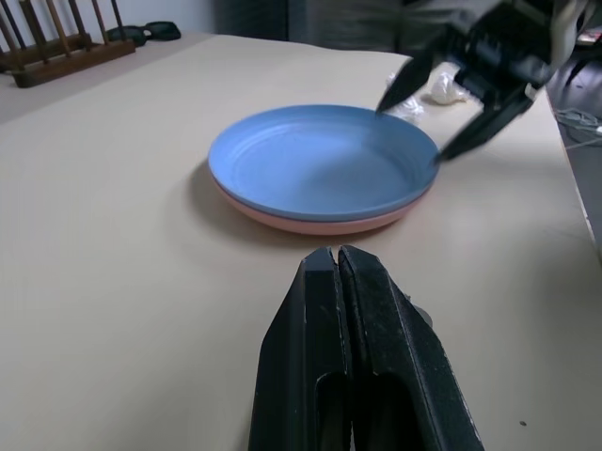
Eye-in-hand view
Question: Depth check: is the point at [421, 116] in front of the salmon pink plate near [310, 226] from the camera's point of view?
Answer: no

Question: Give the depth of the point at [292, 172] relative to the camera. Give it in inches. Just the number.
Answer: 12.7

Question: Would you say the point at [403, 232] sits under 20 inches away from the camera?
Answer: yes

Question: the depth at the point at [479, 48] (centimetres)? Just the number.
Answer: 25.8

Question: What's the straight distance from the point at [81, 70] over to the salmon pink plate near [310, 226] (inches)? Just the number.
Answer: 21.3

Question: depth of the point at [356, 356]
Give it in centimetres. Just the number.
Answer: 6.2

